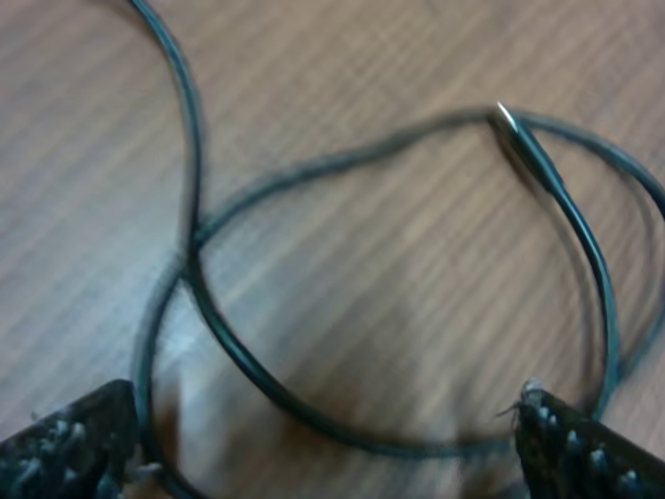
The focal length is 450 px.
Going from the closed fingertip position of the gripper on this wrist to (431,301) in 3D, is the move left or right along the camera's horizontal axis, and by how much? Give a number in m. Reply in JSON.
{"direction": "right", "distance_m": 0.034}

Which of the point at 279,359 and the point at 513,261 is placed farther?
the point at 513,261

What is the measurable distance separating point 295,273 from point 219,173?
43 millimetres

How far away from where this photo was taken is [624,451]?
0.066m

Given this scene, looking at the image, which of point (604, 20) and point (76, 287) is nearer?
point (76, 287)

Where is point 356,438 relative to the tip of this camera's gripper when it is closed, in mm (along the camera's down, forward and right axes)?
(23, 40, 8)

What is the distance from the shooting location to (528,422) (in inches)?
3.61

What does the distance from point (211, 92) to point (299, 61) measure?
0.115 ft

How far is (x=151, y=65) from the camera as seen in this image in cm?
15.8

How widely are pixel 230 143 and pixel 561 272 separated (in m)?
0.126

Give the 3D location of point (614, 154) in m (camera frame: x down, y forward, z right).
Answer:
(-0.038, 0.178, 0.112)

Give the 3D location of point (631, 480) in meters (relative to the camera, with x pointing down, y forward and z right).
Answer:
(0.032, 0.061, 0.041)

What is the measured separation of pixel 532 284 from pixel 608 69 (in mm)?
107

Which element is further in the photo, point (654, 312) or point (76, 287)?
point (654, 312)

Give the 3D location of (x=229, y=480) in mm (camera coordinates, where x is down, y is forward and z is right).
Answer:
(66, 127, -29)

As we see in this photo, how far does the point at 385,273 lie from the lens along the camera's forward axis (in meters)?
0.151

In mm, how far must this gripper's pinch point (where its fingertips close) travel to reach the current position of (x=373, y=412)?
48

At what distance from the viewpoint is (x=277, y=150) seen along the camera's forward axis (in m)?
0.157

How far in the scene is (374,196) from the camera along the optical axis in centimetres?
15.8

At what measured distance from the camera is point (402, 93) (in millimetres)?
171

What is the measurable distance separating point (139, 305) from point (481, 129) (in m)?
0.137

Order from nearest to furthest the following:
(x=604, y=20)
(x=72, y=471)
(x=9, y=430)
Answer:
(x=72, y=471)
(x=9, y=430)
(x=604, y=20)

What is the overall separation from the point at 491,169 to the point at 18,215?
6.31 inches

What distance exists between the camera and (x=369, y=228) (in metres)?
0.155

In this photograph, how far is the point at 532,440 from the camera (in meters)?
0.089

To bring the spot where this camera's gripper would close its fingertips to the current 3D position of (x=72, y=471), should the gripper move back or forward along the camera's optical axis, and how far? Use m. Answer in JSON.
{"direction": "back", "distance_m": 0.021}

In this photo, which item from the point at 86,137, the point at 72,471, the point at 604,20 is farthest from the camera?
the point at 604,20
